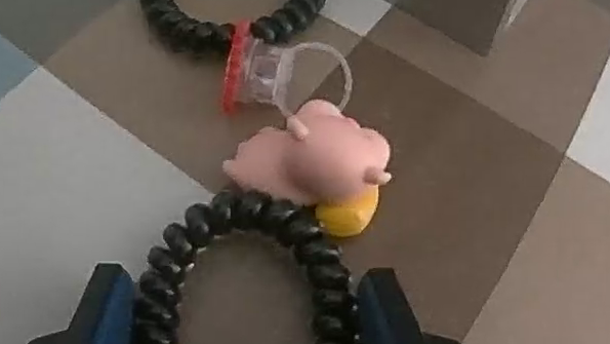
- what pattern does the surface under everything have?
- big checkered squares
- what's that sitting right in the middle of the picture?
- a pink, rubbery-looking animal figure
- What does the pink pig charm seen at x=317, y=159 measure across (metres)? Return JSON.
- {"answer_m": 0.019}
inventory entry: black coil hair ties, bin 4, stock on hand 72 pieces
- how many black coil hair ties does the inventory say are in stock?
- 72 pieces
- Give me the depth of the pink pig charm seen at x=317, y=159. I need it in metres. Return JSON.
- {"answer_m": 0.126}
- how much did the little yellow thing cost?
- can't tell its price from a photo.
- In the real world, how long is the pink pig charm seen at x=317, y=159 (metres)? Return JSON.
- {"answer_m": 0.027}
